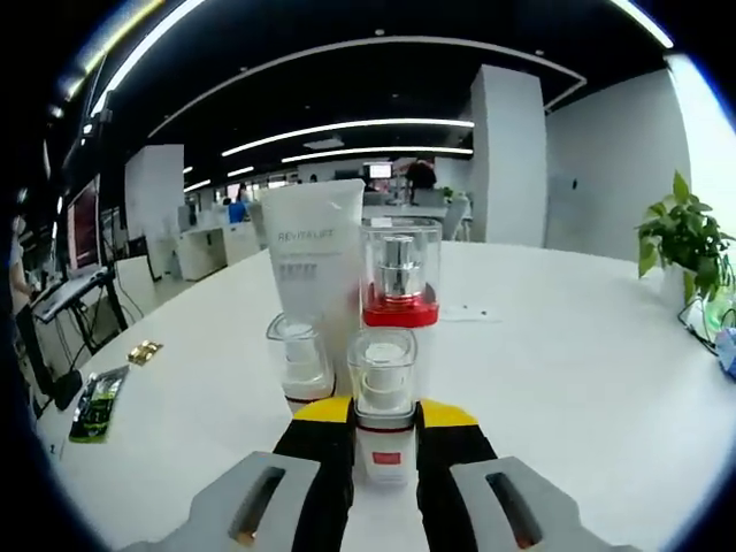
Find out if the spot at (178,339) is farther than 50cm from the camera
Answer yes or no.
No
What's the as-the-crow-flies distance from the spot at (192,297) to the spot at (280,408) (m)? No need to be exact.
The spot at (280,408) lies at a distance from the spot at (192,297) of about 0.45m.
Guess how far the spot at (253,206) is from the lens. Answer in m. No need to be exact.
From the viewpoint of this photo, the spot at (253,206) is 1.63m away.
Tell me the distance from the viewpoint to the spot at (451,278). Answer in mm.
From the lens, the spot at (451,278) is about 514mm away.
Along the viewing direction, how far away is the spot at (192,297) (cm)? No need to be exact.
The camera sees the spot at (192,297) at a depth of 45cm.
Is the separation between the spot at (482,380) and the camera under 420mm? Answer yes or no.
Yes
